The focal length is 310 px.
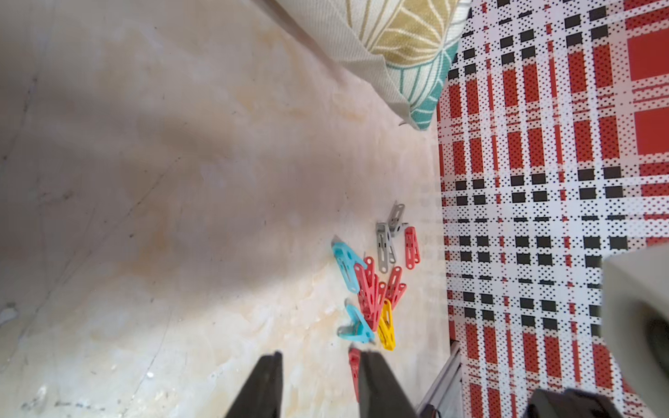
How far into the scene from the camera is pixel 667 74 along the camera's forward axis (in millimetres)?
501

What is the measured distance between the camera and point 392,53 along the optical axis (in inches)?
8.24

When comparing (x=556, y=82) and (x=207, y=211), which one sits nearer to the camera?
(x=207, y=211)

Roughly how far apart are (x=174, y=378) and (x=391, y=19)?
0.230 metres

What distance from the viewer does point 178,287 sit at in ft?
0.559

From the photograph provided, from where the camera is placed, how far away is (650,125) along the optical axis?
51.3 centimetres

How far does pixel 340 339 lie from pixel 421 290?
0.250 metres

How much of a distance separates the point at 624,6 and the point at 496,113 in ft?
0.765

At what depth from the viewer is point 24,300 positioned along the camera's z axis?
0.385 ft

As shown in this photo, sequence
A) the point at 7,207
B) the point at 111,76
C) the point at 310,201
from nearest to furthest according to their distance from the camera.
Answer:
the point at 7,207
the point at 111,76
the point at 310,201

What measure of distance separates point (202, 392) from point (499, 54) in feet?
2.372

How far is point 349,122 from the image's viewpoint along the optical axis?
1.107 feet

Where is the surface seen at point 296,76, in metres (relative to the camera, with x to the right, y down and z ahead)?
(-0.033, -0.108, 0.263)

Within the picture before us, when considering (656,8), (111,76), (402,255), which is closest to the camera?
(111,76)

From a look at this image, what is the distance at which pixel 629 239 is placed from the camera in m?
0.533

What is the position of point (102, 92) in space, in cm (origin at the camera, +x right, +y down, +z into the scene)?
(-11.2, -5.2, 14.0)

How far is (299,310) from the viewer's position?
10.09 inches

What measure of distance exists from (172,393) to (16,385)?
0.069 m

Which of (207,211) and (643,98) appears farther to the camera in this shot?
(643,98)

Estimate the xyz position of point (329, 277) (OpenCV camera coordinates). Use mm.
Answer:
(-5, 60, 296)

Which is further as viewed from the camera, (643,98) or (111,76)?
(643,98)

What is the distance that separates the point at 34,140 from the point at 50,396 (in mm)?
99

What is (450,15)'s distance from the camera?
206mm
